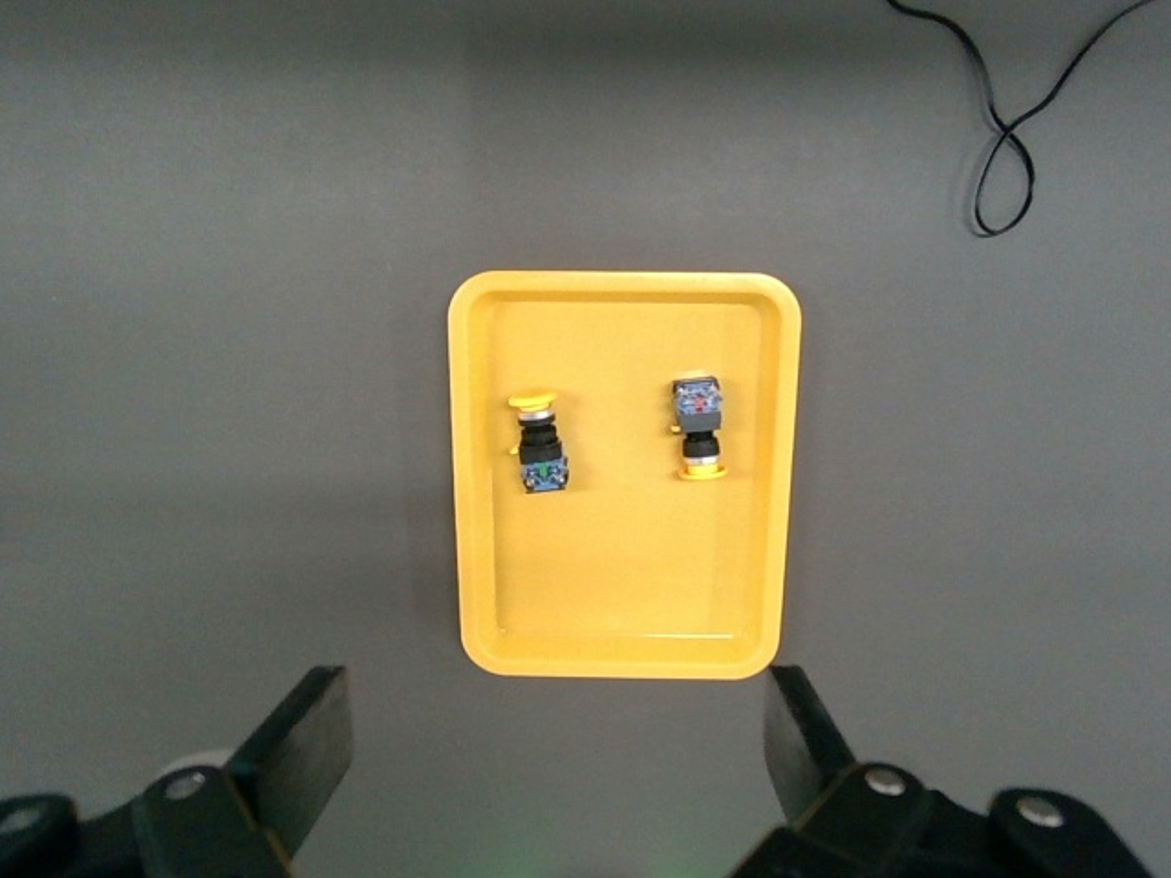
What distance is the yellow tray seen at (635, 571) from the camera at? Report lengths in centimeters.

~60.4 cm

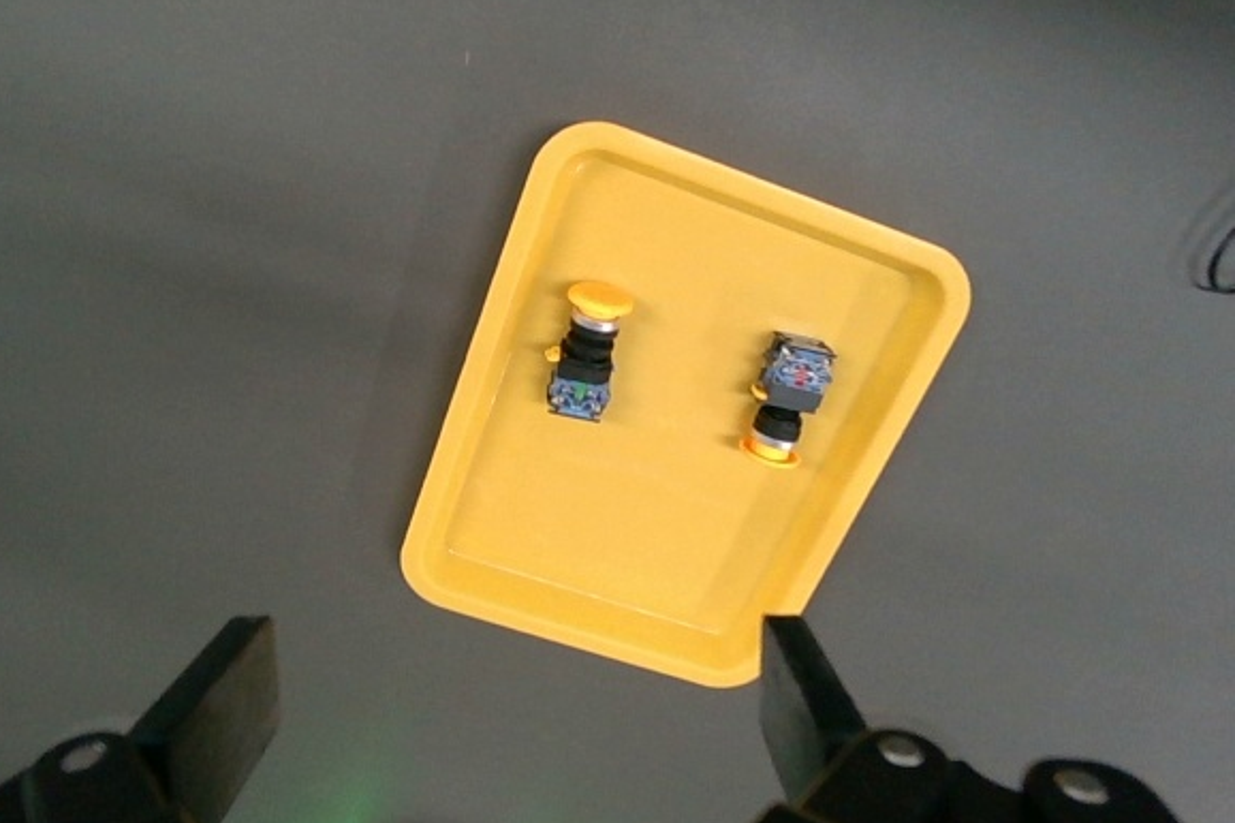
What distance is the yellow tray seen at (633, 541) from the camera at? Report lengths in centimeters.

~56.6 cm

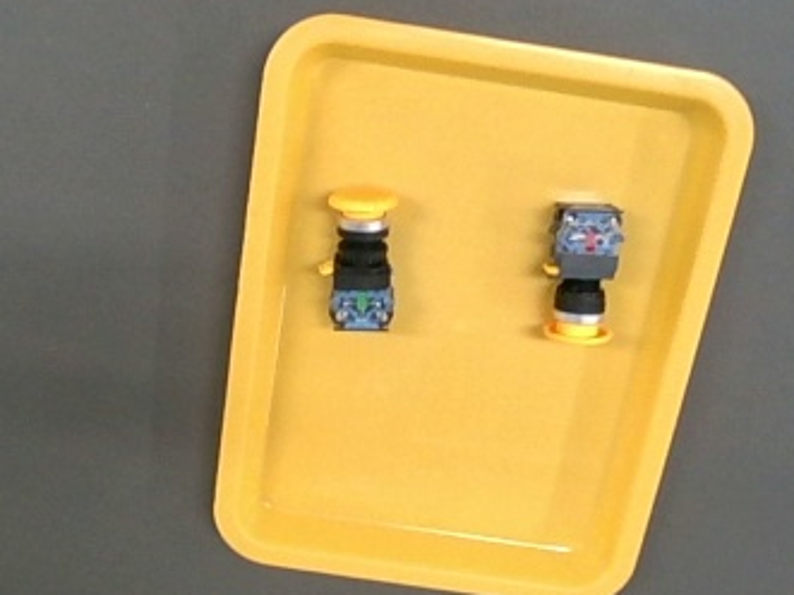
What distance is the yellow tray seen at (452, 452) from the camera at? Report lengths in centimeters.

~58.8 cm

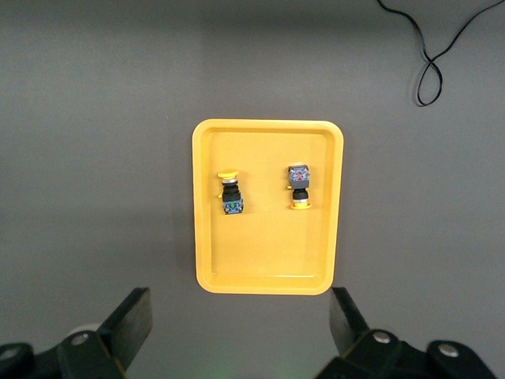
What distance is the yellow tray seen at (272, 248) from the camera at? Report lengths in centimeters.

~60.6 cm

